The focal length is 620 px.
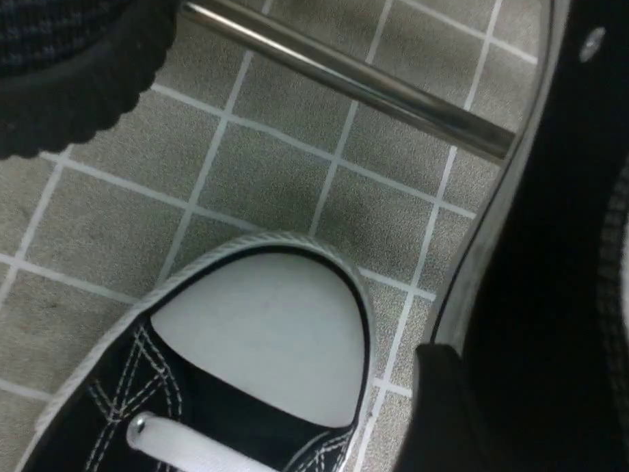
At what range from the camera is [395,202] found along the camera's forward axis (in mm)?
254

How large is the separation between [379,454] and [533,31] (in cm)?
19.2

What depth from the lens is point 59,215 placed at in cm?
21.9

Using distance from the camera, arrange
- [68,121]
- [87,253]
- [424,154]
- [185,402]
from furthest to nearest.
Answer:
[424,154] > [87,253] > [185,402] > [68,121]

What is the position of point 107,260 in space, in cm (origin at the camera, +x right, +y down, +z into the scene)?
(-7.4, 0.9, 22.1)

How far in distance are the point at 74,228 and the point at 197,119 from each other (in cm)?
6.1

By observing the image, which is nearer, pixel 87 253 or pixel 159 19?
pixel 159 19

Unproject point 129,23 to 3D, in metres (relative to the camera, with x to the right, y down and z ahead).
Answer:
(-0.038, -0.044, 0.128)

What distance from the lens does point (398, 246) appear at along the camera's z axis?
25.2cm

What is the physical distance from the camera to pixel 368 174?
0.253m

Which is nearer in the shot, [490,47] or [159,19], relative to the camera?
[159,19]

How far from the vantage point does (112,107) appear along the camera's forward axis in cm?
13.8

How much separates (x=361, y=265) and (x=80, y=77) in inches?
5.69

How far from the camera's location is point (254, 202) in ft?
0.783

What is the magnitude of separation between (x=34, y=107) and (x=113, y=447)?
92mm

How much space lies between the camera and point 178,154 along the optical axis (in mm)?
234

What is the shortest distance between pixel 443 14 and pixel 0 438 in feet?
0.773

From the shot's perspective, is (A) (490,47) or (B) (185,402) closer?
(B) (185,402)

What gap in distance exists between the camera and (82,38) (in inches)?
4.76

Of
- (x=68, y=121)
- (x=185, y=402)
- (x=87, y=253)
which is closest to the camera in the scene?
(x=68, y=121)

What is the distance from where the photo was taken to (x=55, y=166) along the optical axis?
221 mm

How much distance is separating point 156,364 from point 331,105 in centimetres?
13.1

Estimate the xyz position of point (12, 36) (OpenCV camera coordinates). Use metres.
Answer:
(-0.054, -0.036, 0.111)
